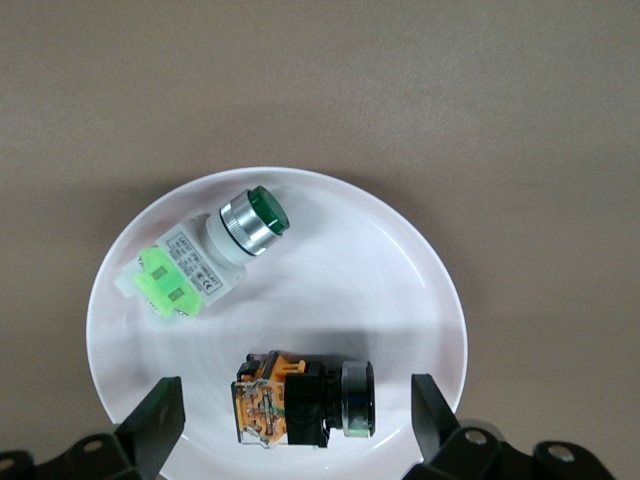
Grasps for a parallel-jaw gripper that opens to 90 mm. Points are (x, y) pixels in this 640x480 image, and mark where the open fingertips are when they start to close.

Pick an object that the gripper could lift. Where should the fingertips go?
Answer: [[223, 377], [388, 391]]

